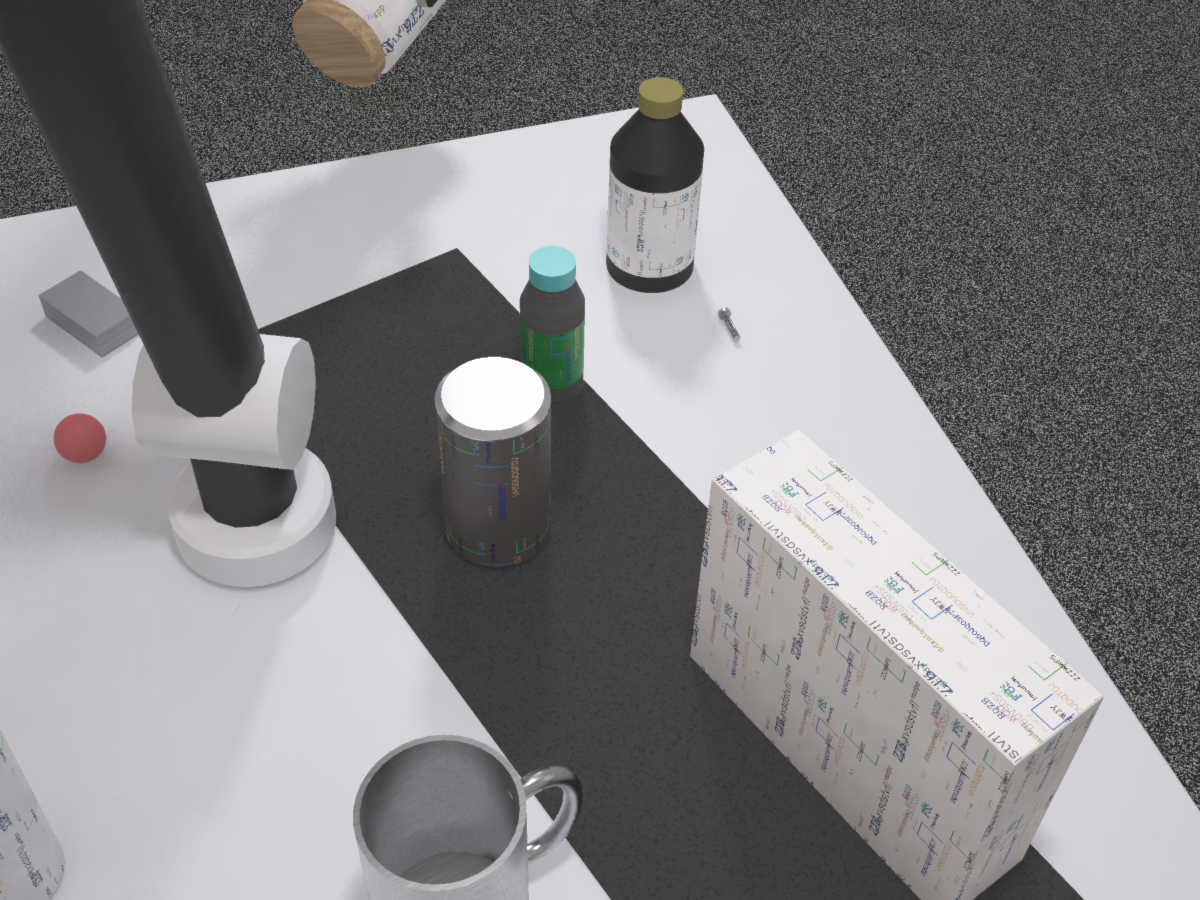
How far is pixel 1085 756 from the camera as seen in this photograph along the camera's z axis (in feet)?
2.683

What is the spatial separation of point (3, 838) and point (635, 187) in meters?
0.574

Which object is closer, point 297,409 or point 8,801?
point 8,801

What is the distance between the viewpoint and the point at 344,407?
98.5 cm

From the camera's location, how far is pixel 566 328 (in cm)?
94.3

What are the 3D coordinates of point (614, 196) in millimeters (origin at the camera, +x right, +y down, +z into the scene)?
(10, -179, 1031)

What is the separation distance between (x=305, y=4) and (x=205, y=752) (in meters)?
0.538

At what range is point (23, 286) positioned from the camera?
1.062 metres

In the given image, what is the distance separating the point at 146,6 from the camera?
269.8 cm

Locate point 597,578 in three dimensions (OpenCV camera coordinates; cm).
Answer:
(-0.2, 7.9, 89.2)

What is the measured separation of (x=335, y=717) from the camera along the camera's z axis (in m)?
0.823

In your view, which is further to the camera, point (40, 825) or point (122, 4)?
point (40, 825)

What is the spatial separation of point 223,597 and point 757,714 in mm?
326

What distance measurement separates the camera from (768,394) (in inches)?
39.60

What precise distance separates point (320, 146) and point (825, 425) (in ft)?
5.358

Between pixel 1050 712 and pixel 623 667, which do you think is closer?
pixel 1050 712

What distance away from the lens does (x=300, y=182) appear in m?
1.153
